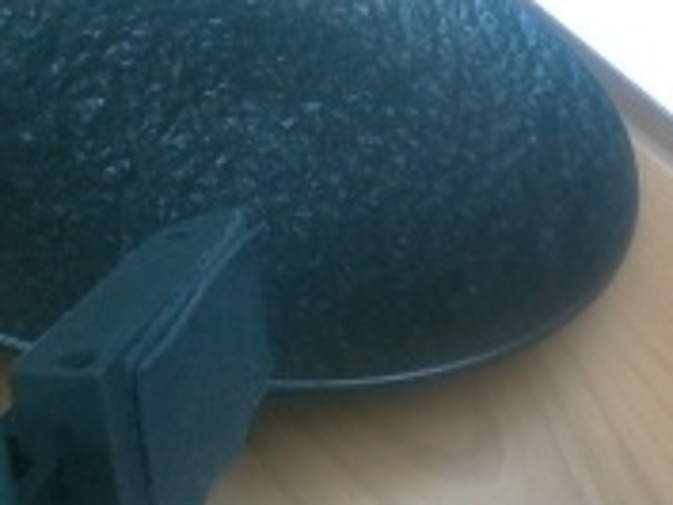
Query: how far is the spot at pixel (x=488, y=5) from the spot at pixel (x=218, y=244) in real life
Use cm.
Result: roughly 19.8 cm
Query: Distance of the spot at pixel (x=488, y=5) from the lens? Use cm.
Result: roughly 26.3 cm
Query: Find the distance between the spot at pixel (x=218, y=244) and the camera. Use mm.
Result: roughly 92 mm
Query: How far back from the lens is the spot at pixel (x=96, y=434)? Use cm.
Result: roughly 7.2 cm
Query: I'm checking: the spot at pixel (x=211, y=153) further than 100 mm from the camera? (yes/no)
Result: yes
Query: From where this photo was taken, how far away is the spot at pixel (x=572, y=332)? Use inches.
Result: roughly 7.9 in
